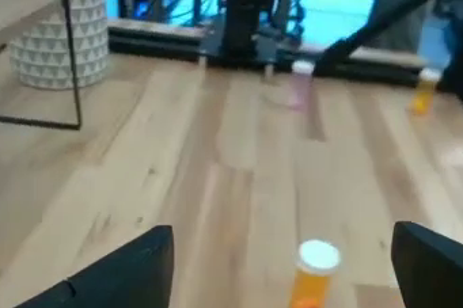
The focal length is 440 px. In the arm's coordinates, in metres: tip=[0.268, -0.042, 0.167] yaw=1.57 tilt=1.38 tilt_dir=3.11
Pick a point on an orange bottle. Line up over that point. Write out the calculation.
Orange bottle: at (312, 284)
Going straight down, the gripper lands: below the picture
Offset right in the picture ≈ 0.053 m
Offset up in the picture ≈ 0.122 m
Picture right, in the arm's axes = (cos(yaw), sin(yaw)) = (cos(1.57), sin(1.57)) = (0.001, 1.000)
Picture up, in the arm's axes = (-sin(yaw), cos(yaw)) = (-1.000, 0.001)
Move = offset right × picture right + offset up × picture up = 0.053 × (0.001, 1.000) + 0.122 × (-1.000, 0.001) = (-0.122, 0.053) m
Target = tip + move = (0.268, -0.042) + (-0.122, 0.053) = (0.146, 0.011) m
Length of the move = √((-0.122)² + 0.053²) = 0.133 m
Lined up before the move (within 0.02 m)? 0.133 ≥ 0.02, so no
